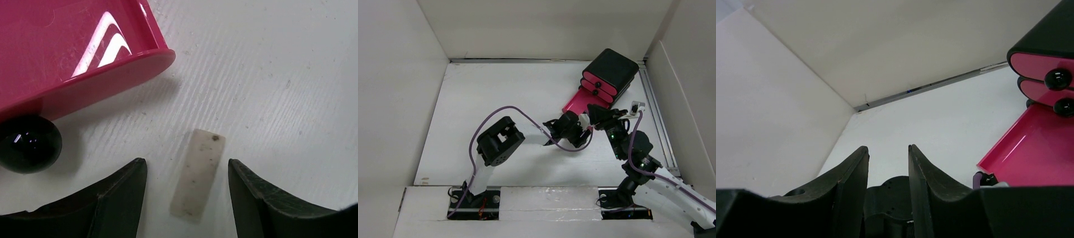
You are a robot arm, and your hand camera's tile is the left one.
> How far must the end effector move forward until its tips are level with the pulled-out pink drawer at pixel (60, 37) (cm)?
Approximately 5.8 centimetres.
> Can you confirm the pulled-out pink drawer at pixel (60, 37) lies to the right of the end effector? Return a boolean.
False
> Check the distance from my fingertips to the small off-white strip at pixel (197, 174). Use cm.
I estimate 1.2 centimetres.
